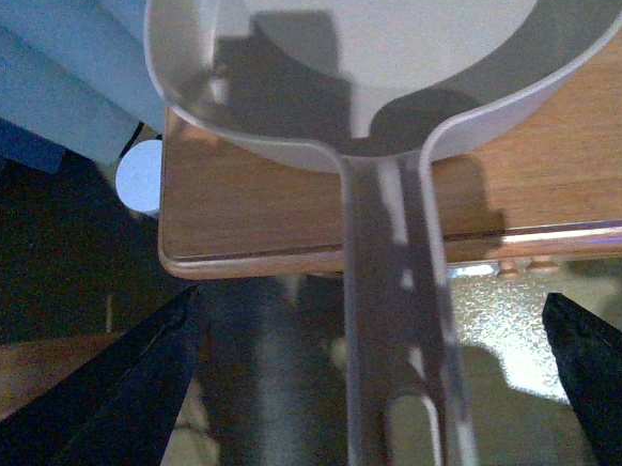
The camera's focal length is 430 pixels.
Operator: If I'm looking through this camera, how far away is the dustpan at pixel (x=368, y=40)?
Options: 14.7 centimeters | 9.4 centimeters | 23.2 centimeters
Robot: 23.2 centimeters
